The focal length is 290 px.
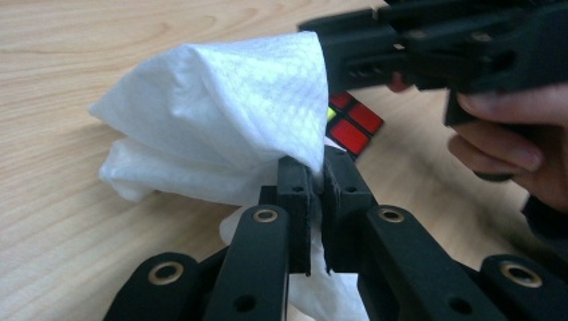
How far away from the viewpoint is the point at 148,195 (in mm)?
141

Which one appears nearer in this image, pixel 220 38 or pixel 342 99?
pixel 342 99

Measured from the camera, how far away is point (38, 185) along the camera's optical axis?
0.418 ft

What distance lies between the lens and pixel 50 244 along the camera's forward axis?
0.12 m

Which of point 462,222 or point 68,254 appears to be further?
point 462,222

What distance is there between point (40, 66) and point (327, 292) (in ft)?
0.62

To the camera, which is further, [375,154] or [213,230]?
[375,154]

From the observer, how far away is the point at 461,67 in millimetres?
106

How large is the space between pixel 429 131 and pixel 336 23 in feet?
0.52

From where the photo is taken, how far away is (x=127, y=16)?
8.18 inches

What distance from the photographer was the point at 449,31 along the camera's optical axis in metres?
0.11

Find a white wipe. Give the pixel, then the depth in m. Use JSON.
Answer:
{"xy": [221, 106], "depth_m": 0.072}

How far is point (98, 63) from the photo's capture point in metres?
0.18

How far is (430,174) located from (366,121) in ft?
0.38

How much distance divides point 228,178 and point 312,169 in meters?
0.03

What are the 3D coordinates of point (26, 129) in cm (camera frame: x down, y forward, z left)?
(-1.5, 13.9, 12.4)

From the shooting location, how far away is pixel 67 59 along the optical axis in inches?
6.67

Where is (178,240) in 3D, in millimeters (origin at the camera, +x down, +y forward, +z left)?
(37, 135, 49)
